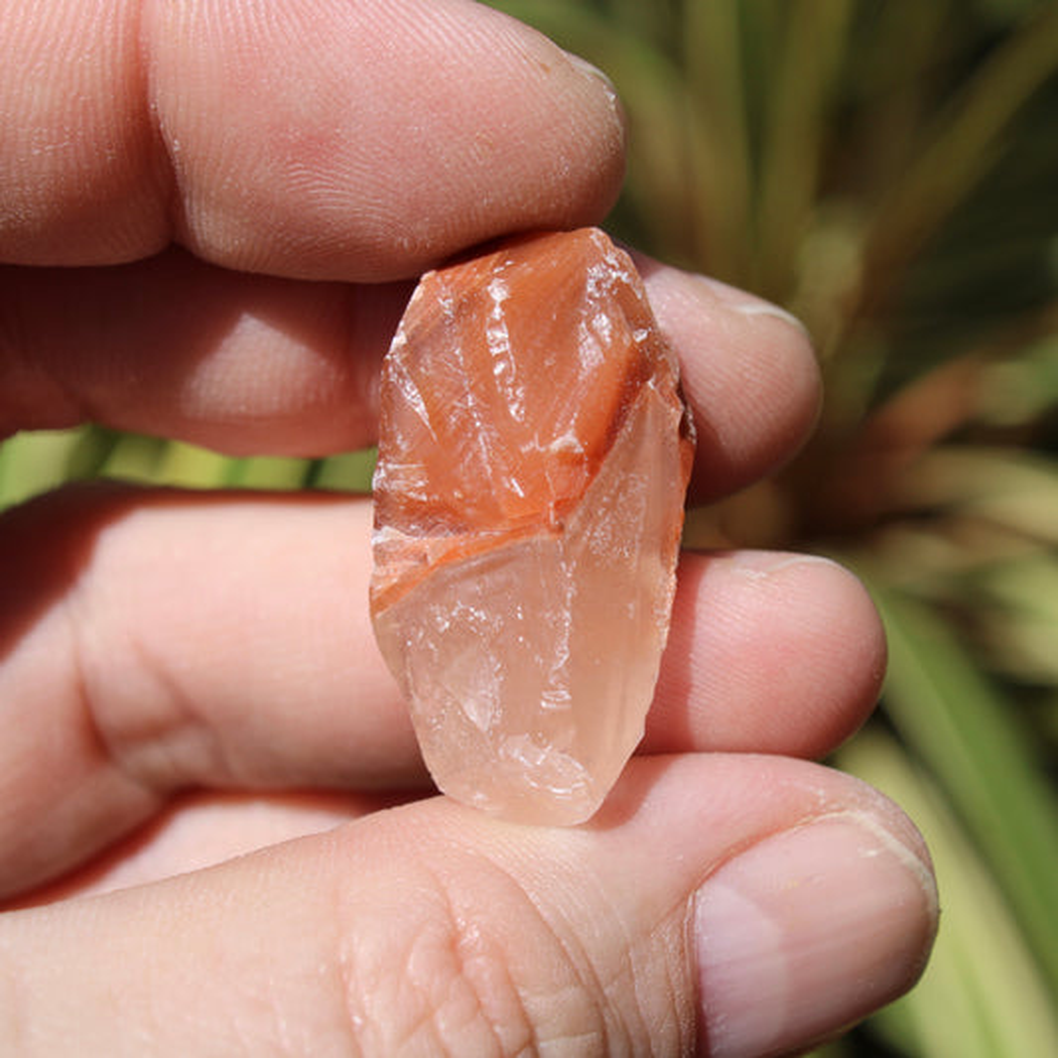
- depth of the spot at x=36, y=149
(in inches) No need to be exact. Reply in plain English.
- The camera sees the spot at x=36, y=149 at a depth of 5 in.
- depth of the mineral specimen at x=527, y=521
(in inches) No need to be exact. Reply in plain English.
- The camera sees the mineral specimen at x=527, y=521 at a depth of 5 in.
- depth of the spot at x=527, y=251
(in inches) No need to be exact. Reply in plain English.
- The camera sees the spot at x=527, y=251 at a depth of 5 in.
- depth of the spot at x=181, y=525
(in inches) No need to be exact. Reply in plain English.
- The camera sees the spot at x=181, y=525 at a depth of 6 in.
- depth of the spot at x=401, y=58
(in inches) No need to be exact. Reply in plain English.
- The camera sees the spot at x=401, y=58 at a depth of 5 in.
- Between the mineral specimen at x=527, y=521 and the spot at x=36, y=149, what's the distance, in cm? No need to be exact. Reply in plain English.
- The distance separating the mineral specimen at x=527, y=521 and the spot at x=36, y=149 is roughly 4 cm.
